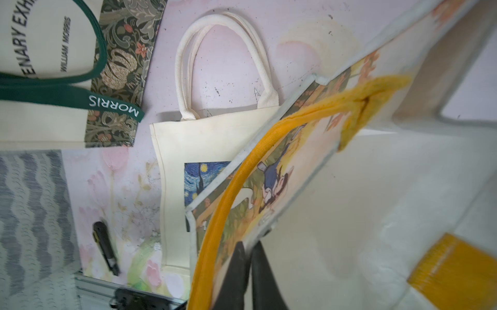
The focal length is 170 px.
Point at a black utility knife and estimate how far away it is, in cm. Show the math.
Position in the image: (105, 247)
Edge pixels: (96, 221), (113, 274)
Size in the image = sqrt((113 - 96)^2 + (274 - 221)^2) = 56 px
Physical size ≈ 15.0 cm
Distance = focal length * physical size / size in the image = 170 * 15.0 / 56 = 45.5 cm
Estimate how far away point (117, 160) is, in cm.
46.7
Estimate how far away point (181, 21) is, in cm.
36.1
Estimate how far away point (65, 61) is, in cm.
29.4
